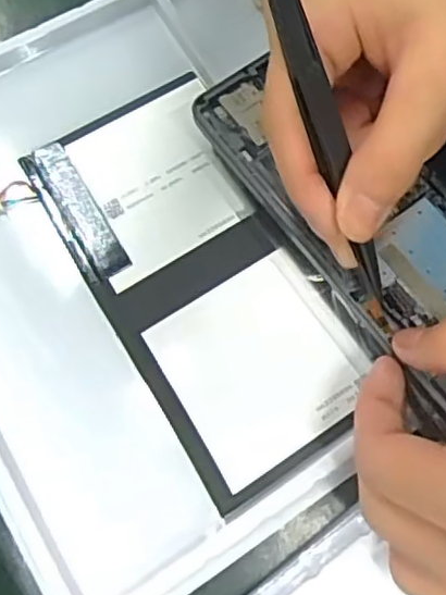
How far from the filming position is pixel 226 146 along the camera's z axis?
0.909ft

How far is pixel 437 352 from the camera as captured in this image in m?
0.226

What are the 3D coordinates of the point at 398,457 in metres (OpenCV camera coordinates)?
(0.053, 0.047, 0.210)

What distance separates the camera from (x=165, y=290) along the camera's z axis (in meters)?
0.297

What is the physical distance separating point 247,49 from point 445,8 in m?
0.131

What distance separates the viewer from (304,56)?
20.8cm

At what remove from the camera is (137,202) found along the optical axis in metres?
0.307

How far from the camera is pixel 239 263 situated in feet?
0.977

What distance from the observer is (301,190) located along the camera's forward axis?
22.3 cm

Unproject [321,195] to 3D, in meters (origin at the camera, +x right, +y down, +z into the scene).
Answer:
(0.033, -0.034, 0.223)

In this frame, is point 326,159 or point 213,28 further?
point 213,28

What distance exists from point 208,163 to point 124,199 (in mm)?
40

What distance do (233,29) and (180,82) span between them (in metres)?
0.039

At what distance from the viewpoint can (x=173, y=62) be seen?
323 mm

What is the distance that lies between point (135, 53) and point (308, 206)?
152 mm

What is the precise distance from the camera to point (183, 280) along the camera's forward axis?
298 millimetres

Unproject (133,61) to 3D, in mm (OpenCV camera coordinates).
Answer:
(-43, -114, 325)

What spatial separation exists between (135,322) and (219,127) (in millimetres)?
88

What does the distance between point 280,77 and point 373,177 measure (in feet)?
0.149
